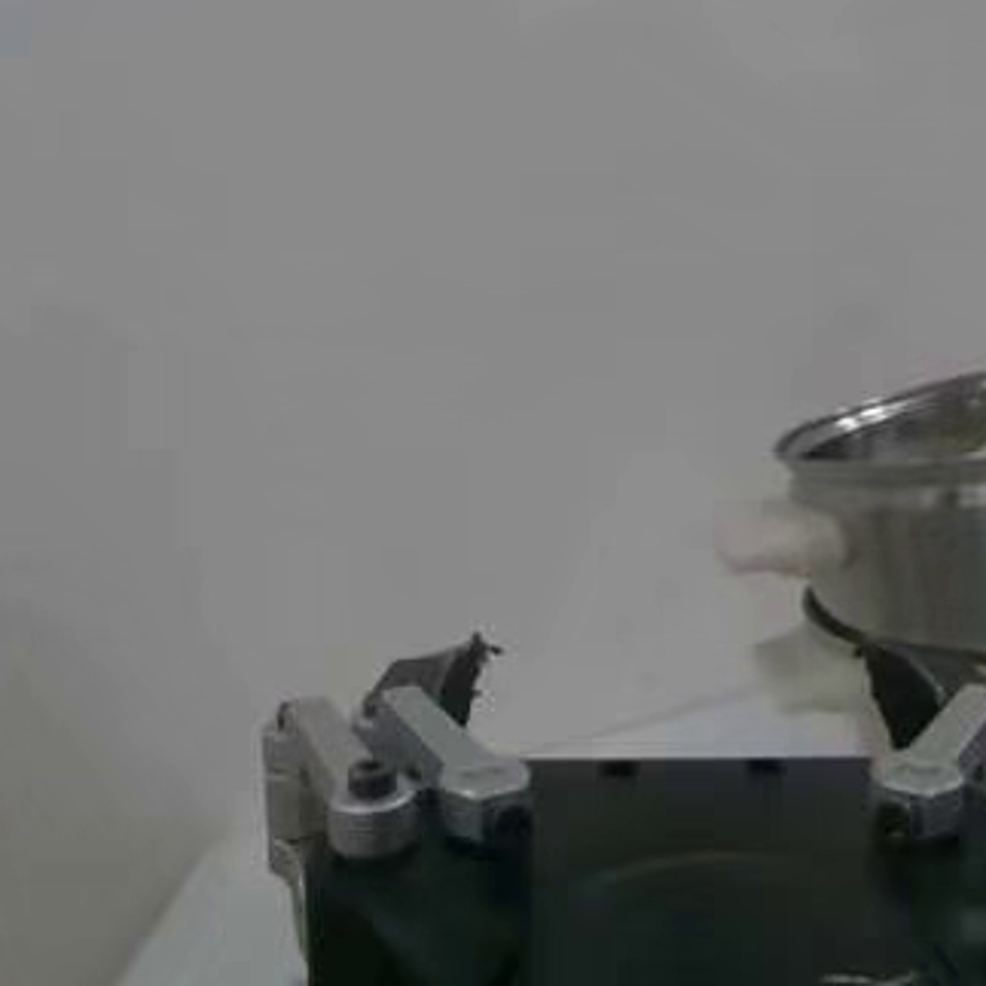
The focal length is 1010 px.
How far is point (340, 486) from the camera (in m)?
0.693
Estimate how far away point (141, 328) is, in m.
0.662
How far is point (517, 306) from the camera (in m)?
0.698
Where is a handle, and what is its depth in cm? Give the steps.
Location: (783, 538)
Opposite edges: (715, 531), (846, 543)
Apparent span = √((846 − 715)² + (543 − 531)²) = 132 px
Physical span ≈ 5.5 cm
Depth = focal length × physical span / apparent span = 1010 × 5.5 / 132 = 42.1 cm
